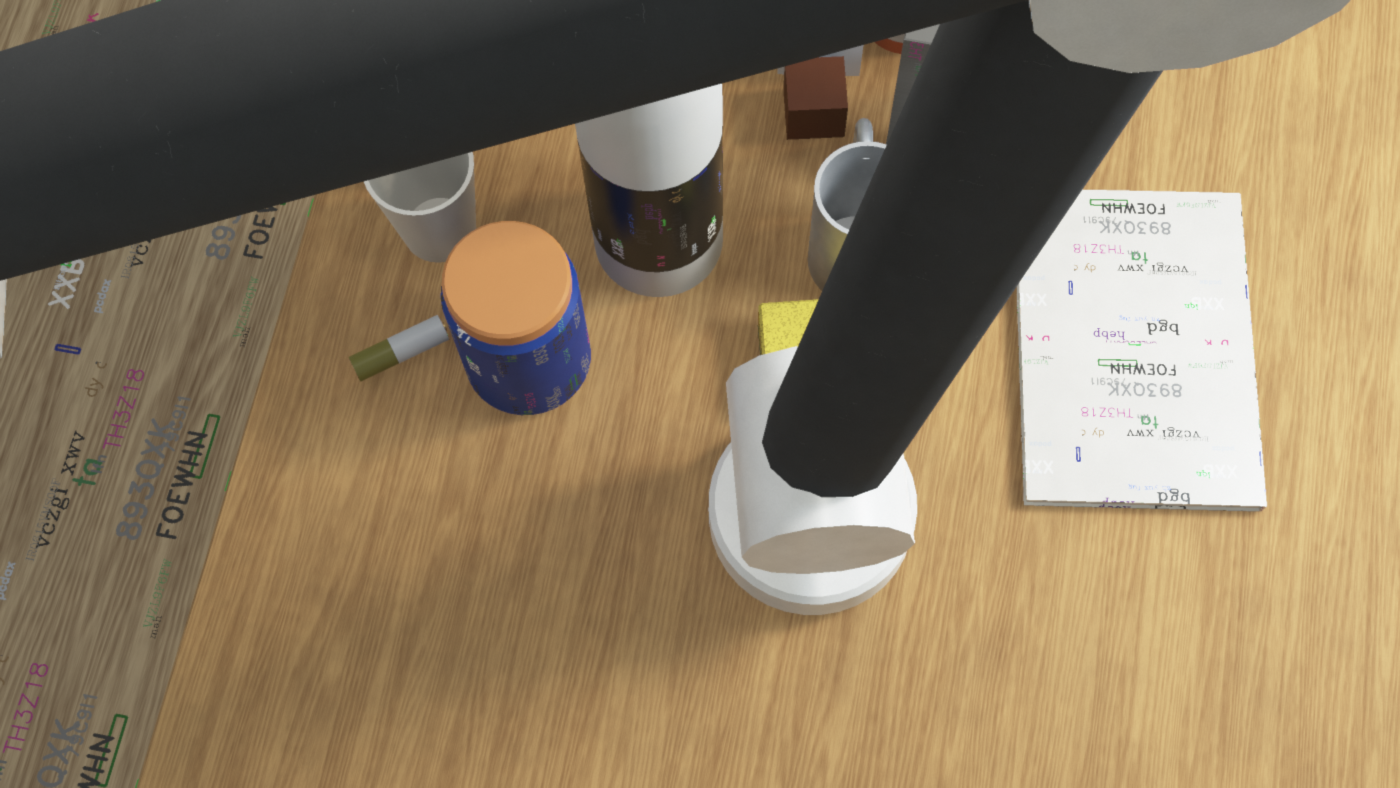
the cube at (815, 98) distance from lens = 121.0 centimetres
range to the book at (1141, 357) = 117.0 centimetres
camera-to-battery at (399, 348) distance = 117.5 centimetres
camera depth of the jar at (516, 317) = 105.8 centimetres
